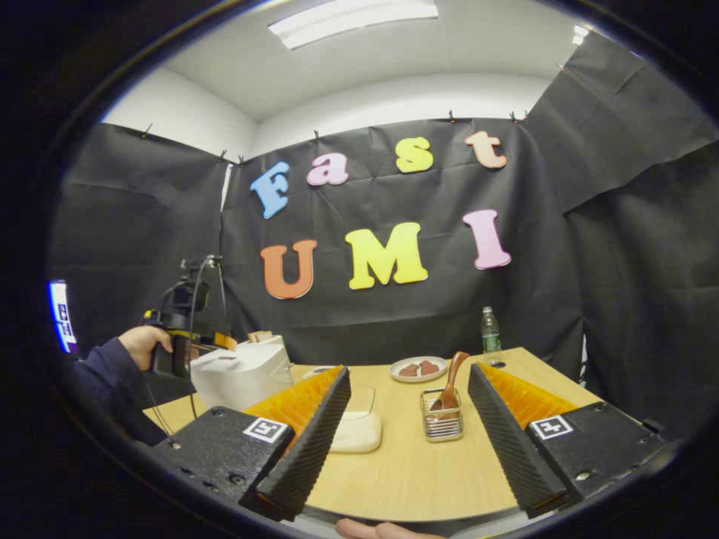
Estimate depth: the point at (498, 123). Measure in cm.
The camera is 101.7 cm from the point at (498, 123).
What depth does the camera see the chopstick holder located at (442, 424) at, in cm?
Its depth is about 34.5 cm.
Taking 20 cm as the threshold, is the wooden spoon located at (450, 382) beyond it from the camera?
Yes
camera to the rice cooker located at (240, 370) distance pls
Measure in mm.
The depth is 462 mm.
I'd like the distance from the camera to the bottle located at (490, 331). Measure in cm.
About 68.2 cm from the camera.
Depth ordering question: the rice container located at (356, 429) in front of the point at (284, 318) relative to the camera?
Yes
